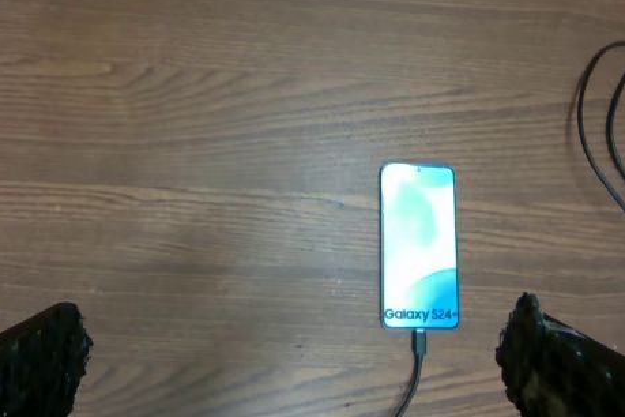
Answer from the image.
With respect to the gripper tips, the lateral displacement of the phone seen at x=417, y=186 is 12 cm right.
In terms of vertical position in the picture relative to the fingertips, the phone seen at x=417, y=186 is further up.
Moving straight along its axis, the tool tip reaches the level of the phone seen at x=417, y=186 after 32 cm.
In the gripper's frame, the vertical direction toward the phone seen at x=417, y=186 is down.
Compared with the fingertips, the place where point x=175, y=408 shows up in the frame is lower.
